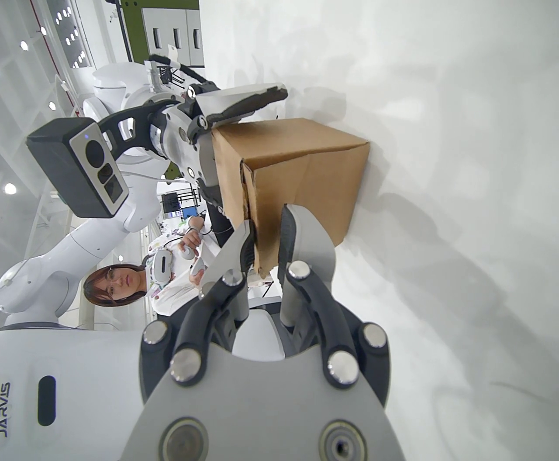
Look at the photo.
How far apart are the surface at 308,213 and the surface at 336,94 in real space, point to point? No need to be exact. Answer in a sentence.
Answer: My estimate is 10 centimetres.
What depth would a depth sensor at the camera report for the surface at 336,94? No need to be exact. Tell me briefly.
Answer: 14 centimetres, roughly.
Depth order question: does the surface at 168,265 come after the surface at 234,70 going away from the camera?
Answer: yes
depth of the surface at 349,280 relative to the surface at 68,170, how much more
No need to be exact. Answer in a sentence.
Answer: The surface at 349,280 sits 7 centimetres further back.
Which object lies further away from the lens, the surface at 139,139 or the surface at 308,213? Answer in a sentence.
Answer: The surface at 139,139 is the more distant one.
